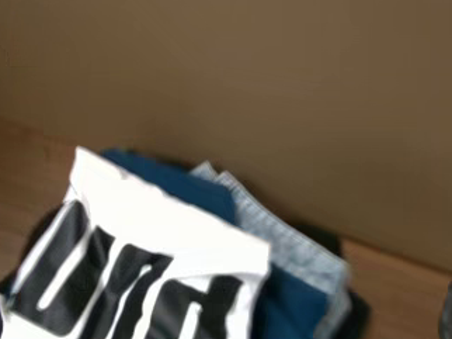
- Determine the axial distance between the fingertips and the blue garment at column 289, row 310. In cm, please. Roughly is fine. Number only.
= 18
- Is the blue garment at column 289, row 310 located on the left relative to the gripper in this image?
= no
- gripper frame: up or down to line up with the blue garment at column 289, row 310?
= down
